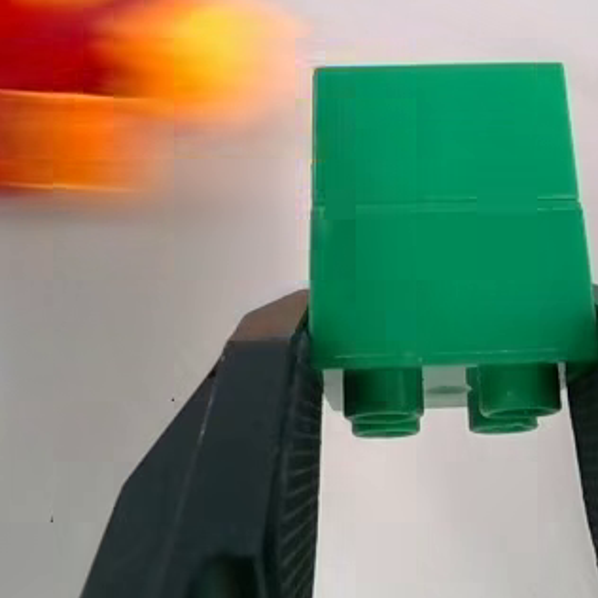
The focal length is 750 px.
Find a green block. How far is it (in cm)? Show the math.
Pixel: (451, 241)
Edge pixels: (310, 253), (586, 244)
Size in the image = √((586 − 310)² + (253 − 244)²) = 276 px
True size ≈ 3.2 cm
Distance from the camera = focal length × true size / size in the image = 750 × 3.2 / 276 = 8.7 cm
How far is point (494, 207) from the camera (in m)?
0.09
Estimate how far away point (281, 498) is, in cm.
6.3
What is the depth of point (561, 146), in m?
0.09
